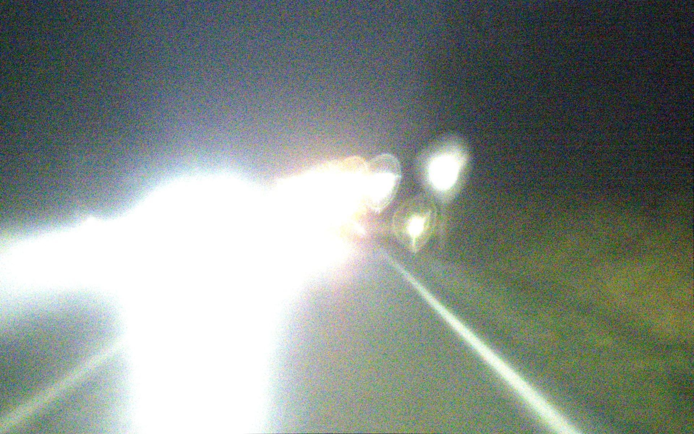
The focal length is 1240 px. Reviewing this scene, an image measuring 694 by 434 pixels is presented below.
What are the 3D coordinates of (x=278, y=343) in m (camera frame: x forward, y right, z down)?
(12.67, -0.68, 1.33)

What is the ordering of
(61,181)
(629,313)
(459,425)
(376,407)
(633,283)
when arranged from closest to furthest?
1. (459,425)
2. (376,407)
3. (629,313)
4. (633,283)
5. (61,181)

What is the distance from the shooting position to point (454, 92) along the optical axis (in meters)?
36.0

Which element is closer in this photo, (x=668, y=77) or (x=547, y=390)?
(x=547, y=390)

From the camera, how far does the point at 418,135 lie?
119ft

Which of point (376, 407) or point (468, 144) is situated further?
point (468, 144)

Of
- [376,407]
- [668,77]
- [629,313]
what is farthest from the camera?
[668,77]

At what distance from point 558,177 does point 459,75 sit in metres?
4.09

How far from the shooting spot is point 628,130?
32.1 meters

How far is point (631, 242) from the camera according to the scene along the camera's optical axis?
26261 millimetres

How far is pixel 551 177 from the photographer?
35.7 m

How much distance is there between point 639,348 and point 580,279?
1314cm

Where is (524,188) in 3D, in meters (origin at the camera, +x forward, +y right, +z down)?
(35.84, 5.21, -0.68)

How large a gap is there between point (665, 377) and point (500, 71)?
24.7m

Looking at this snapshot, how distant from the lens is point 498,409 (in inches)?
361

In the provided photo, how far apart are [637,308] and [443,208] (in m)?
17.5

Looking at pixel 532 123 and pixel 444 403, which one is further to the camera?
pixel 532 123

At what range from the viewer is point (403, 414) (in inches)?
346

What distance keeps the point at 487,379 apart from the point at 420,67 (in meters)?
26.2

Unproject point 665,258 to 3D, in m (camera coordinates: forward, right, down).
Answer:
(21.85, 5.67, 0.80)

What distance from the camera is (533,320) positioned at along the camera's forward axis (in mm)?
15556

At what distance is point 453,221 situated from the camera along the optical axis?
36.1m

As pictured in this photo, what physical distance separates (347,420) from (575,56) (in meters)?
34.8
